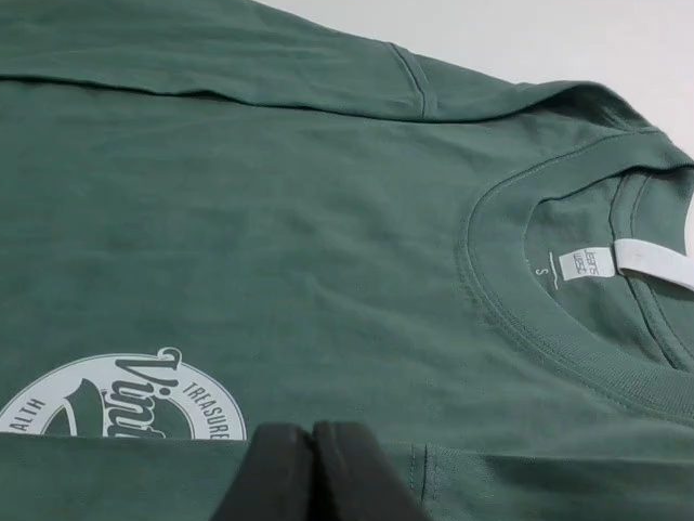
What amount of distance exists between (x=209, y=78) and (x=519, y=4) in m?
0.23

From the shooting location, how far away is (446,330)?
0.38 m

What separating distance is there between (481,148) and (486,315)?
0.418ft

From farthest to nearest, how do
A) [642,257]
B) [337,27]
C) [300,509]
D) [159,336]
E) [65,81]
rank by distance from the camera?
[337,27]
[65,81]
[642,257]
[159,336]
[300,509]

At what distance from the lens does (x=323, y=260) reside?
1.325 feet

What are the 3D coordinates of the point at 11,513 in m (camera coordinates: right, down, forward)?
(-0.102, 0.077, 0.294)

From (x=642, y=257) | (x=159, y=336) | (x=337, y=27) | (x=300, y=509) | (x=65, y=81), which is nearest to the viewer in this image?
(x=300, y=509)

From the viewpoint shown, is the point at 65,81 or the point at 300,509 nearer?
the point at 300,509

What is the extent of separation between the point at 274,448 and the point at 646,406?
272 mm

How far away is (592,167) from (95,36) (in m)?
0.29

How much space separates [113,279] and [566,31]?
0.35 meters

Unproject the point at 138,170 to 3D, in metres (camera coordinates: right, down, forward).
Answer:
(-0.097, -0.042, 0.452)

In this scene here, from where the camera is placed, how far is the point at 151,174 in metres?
0.45

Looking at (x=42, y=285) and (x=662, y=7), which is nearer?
(x=42, y=285)

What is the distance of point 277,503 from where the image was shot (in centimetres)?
9.4

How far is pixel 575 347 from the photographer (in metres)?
0.38

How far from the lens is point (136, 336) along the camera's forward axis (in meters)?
0.36

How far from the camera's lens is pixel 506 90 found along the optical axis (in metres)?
0.54

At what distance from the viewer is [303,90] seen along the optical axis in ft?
1.73

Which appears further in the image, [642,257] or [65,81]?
[65,81]

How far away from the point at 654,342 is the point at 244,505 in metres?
0.31

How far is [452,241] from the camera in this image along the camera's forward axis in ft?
1.39

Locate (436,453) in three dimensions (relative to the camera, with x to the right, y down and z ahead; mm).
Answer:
(29, 63, 324)
